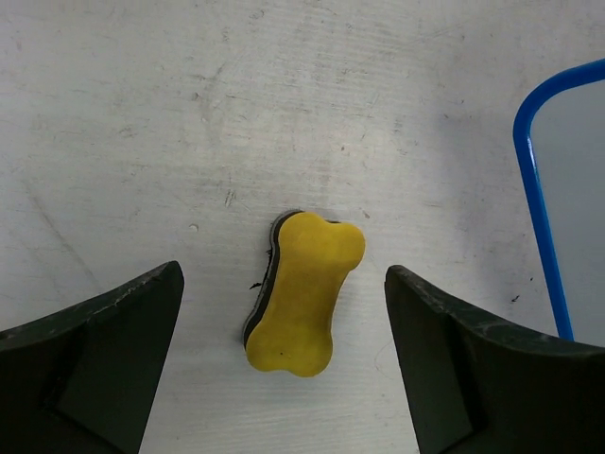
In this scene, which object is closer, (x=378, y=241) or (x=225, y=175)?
(x=225, y=175)

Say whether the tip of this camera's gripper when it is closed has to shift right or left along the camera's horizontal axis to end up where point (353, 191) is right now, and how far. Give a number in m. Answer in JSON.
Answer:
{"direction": "right", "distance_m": 0.033}

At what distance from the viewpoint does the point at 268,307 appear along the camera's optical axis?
159 millimetres

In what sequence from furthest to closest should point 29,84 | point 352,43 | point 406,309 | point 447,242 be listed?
1. point 447,242
2. point 352,43
3. point 29,84
4. point 406,309

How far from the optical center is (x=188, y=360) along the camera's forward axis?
6.72 inches

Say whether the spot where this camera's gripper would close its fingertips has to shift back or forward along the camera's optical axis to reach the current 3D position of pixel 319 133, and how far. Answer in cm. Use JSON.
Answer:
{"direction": "forward", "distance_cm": 2.1}

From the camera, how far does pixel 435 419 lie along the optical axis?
95 millimetres

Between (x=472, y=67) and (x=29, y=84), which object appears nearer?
(x=29, y=84)

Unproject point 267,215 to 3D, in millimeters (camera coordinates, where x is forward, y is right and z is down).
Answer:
(170, -13, -7)

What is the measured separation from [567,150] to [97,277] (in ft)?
0.819

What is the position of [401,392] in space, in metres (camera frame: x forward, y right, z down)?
(0.201, 0.058, 0.088)

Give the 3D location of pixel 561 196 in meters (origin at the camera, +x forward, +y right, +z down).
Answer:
(0.209, 0.151, -0.019)

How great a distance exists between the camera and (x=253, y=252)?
171 millimetres

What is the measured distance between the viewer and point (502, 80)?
19.0 centimetres

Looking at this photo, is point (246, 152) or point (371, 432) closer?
point (246, 152)

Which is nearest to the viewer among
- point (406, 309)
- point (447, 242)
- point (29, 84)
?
point (406, 309)

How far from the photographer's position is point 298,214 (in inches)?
6.13

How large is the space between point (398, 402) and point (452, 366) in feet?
0.442

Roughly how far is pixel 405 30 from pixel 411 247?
0.105 meters

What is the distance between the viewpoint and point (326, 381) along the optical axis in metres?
0.189

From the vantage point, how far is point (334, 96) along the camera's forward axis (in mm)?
170

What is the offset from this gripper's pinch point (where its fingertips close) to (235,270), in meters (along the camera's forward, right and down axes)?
(0.021, -0.022, 0.002)

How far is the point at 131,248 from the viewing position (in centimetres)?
15.8

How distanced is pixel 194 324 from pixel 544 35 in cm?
22.9

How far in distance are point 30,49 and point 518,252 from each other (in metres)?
0.249

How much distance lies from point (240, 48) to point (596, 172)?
0.689 ft

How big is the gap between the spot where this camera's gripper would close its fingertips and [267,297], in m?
0.020
